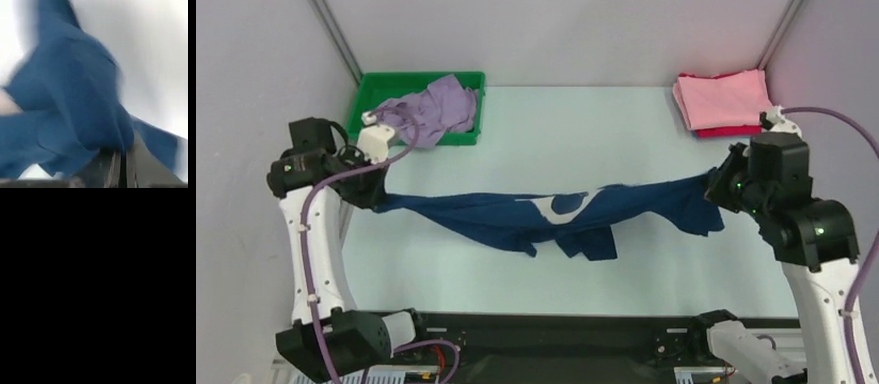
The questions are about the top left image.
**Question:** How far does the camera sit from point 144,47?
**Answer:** About 0.426 meters.

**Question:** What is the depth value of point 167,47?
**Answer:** About 0.413 meters.

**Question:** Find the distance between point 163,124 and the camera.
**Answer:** About 0.419 meters.

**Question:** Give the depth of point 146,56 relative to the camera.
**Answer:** About 0.426 meters.

